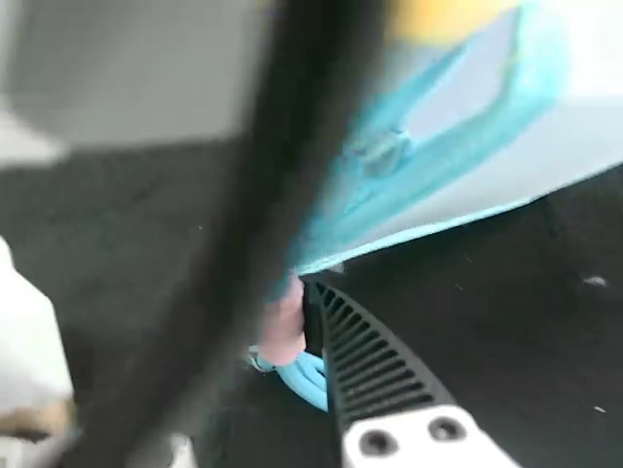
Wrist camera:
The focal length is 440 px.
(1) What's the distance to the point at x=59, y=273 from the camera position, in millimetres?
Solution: 198
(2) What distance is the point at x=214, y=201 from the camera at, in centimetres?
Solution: 22.5
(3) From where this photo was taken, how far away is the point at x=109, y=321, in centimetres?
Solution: 19.3
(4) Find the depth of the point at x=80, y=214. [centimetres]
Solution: 21.1
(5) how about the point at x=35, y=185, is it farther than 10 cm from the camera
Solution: Yes
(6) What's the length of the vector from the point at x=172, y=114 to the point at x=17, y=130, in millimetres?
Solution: 76
